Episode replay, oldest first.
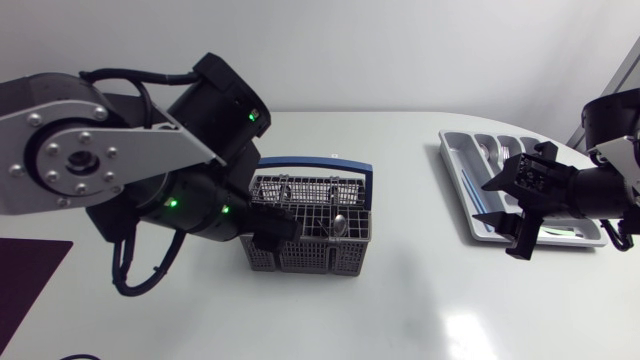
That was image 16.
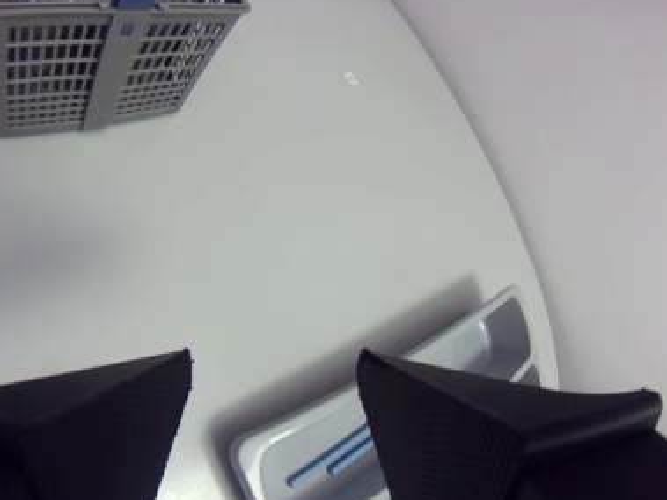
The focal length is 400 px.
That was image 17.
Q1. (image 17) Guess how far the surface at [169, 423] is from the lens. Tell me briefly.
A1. Maybe 94 millimetres.

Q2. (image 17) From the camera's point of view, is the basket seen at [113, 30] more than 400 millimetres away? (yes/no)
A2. no

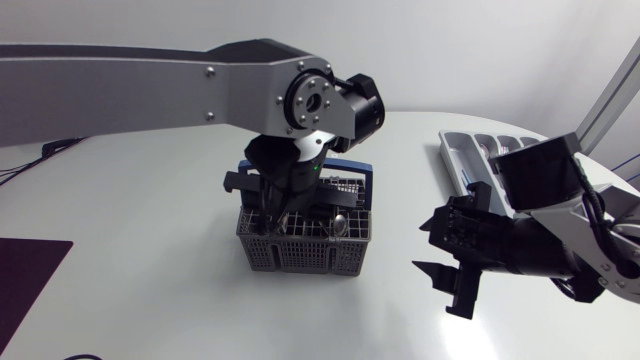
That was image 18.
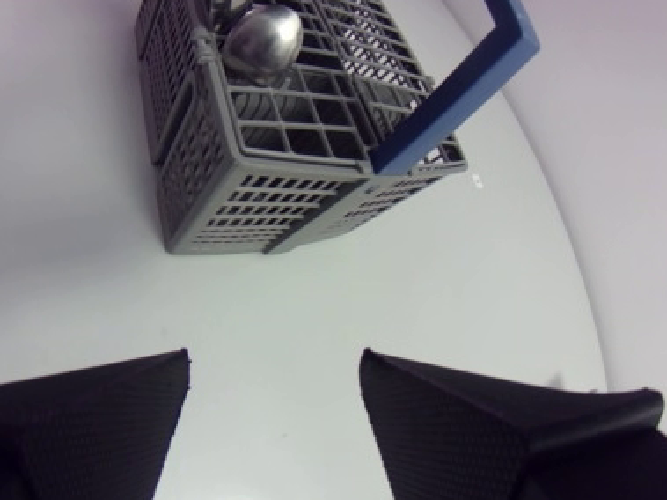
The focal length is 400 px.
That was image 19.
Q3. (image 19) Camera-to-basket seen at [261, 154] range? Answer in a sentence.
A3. I'd say 139 millimetres.

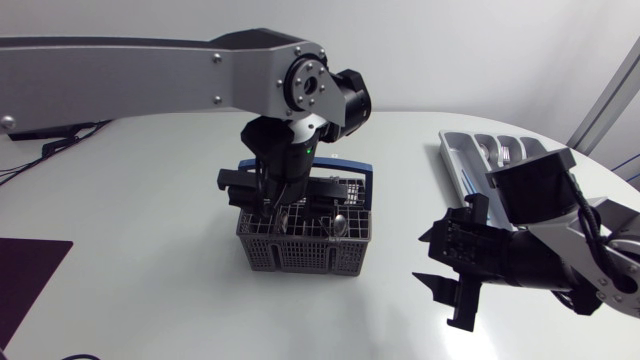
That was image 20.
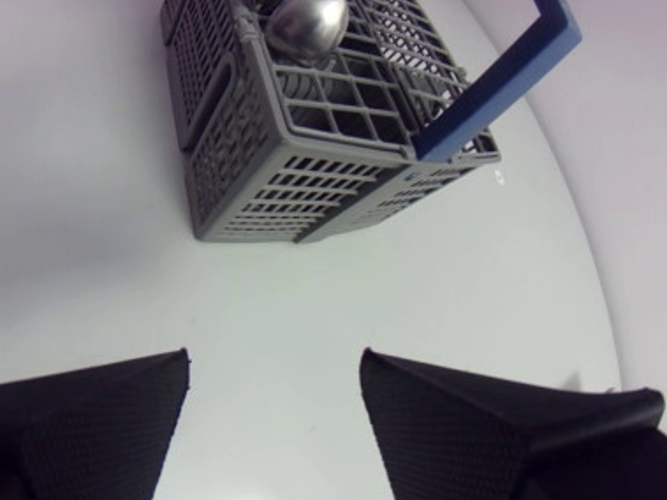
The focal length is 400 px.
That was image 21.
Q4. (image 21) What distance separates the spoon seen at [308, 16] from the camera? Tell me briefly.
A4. 133 millimetres, roughly.

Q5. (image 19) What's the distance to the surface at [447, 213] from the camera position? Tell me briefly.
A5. 407 millimetres or so.

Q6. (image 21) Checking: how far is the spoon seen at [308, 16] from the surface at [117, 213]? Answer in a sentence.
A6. It comes to 151 millimetres.

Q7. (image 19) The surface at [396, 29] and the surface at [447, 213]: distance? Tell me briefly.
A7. Looks like 213 millimetres.

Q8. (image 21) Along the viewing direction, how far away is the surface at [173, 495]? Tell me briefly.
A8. Depth: 171 millimetres.

